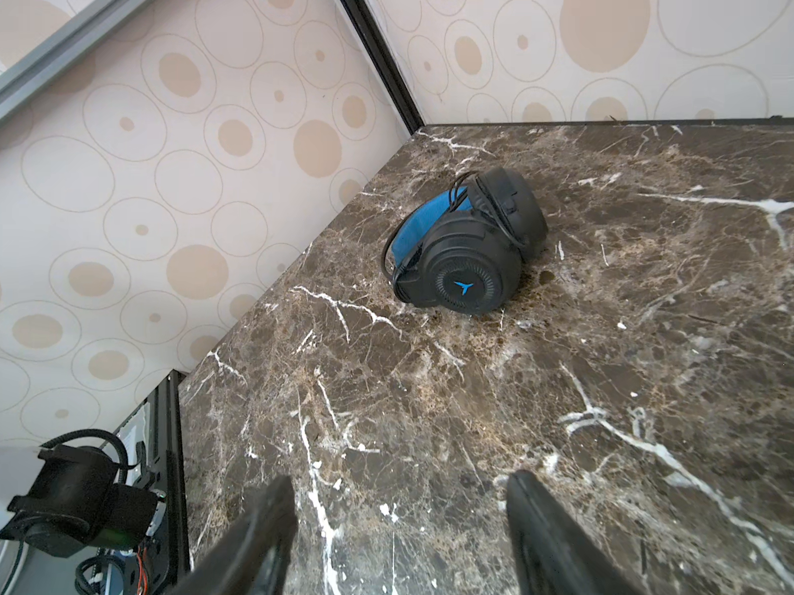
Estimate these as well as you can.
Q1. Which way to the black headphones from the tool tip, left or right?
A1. right

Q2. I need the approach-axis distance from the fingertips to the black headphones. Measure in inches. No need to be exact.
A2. 9 in

